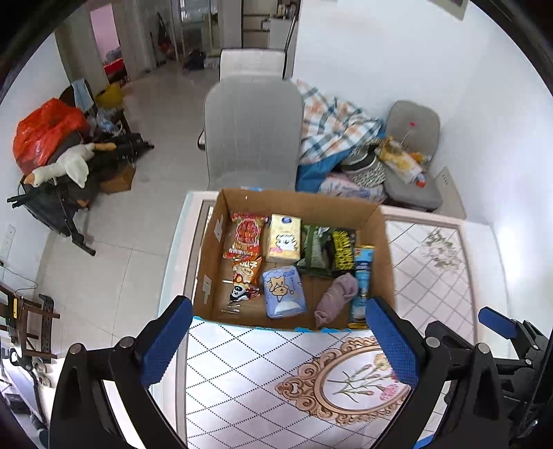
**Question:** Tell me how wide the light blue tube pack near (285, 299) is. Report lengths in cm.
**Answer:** About 6.8 centimeters

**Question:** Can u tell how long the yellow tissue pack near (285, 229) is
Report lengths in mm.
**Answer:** About 93 millimeters

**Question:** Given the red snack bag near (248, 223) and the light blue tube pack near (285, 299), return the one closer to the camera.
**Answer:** The light blue tube pack

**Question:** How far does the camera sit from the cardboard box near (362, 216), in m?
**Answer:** About 0.420 meters

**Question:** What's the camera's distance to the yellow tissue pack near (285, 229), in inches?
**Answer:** About 16.1 inches

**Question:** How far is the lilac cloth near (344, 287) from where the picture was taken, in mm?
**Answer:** About 358 millimeters

